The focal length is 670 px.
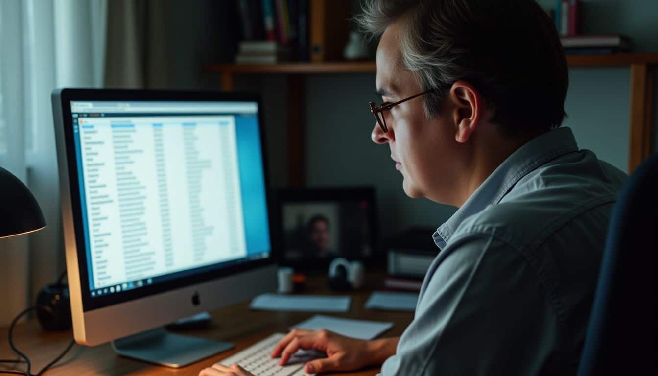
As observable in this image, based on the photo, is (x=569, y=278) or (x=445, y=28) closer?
(x=569, y=278)

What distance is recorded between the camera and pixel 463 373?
758 millimetres

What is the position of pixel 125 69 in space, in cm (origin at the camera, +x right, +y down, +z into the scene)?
(-53, -31, 174)

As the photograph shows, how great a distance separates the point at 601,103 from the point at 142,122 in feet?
4.34

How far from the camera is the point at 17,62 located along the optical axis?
1.42 m

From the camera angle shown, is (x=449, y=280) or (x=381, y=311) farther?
(x=381, y=311)

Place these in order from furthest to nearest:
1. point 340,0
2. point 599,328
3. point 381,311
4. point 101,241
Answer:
point 340,0
point 381,311
point 101,241
point 599,328

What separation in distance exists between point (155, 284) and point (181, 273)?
0.07m

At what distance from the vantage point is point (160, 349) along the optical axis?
1308mm

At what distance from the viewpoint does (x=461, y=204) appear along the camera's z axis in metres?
1.05

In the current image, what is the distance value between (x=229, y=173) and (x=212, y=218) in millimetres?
111

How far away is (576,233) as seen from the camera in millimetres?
797

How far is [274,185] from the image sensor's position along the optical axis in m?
2.39

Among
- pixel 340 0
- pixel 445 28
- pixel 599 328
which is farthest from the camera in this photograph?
pixel 340 0

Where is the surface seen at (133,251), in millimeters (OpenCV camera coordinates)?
(-357, 116, 1226)

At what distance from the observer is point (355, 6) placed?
86.4 inches

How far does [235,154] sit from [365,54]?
0.70 meters

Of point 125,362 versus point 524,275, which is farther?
point 125,362

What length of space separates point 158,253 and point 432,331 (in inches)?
26.0

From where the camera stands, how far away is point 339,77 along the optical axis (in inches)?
89.3

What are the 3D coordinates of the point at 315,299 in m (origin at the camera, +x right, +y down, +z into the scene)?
(-0.03, 0.29, 1.71)

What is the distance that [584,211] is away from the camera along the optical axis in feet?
2.70

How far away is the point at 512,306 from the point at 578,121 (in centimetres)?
136
